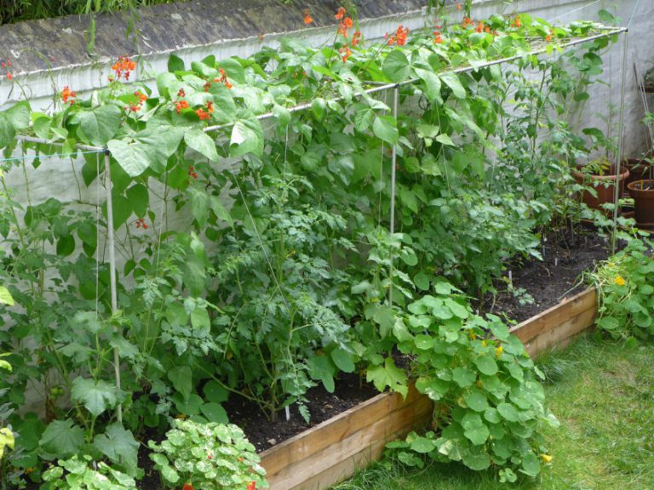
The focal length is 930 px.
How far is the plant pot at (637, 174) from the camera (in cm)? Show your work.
Opposite edges: (645, 156), (645, 189)
Real size ≈ 25.8 cm
Apparent size = 189 − 156 = 33 px
Distance = focal length × real size ÷ apparent size = 930 × 25.8 ÷ 33 = 727.1 cm
